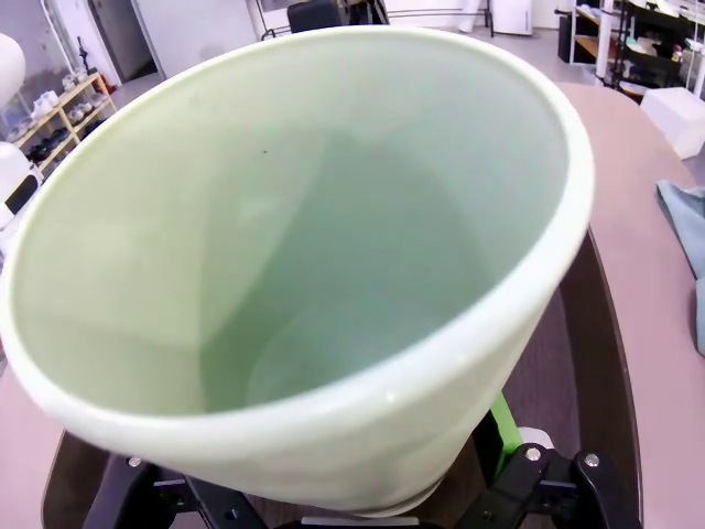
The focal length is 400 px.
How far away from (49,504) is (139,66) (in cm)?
509.5

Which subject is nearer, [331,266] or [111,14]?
[331,266]

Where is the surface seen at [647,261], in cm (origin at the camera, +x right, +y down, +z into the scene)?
(18.2, -0.8, 20.6)

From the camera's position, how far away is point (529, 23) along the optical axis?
2.68m

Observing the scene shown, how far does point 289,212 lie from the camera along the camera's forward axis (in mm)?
130

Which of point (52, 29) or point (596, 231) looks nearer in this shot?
point (596, 231)

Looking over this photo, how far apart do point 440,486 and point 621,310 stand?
0.14m

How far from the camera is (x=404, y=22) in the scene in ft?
9.64

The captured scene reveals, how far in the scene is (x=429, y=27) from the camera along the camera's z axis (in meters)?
2.94

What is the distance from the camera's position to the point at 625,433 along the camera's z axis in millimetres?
137

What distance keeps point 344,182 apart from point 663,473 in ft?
0.63

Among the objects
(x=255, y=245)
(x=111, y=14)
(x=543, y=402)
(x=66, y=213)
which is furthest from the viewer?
(x=111, y=14)

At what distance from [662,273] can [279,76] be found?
9.41 inches

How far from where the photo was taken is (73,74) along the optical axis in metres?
2.18

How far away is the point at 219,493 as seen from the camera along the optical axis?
0.08m

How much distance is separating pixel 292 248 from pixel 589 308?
15.3 centimetres

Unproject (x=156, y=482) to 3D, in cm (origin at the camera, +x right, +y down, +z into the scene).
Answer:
(-5.1, 5.3, 8.3)

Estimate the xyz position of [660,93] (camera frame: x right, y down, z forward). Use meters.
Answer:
(1.474, -0.880, 1.398)

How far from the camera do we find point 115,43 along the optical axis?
334.6 cm

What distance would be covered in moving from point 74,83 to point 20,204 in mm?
2817

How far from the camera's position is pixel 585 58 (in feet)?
7.34

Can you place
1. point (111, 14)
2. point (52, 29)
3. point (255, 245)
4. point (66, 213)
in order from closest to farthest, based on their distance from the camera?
point (66, 213)
point (255, 245)
point (52, 29)
point (111, 14)

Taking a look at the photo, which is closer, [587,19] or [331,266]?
[331,266]
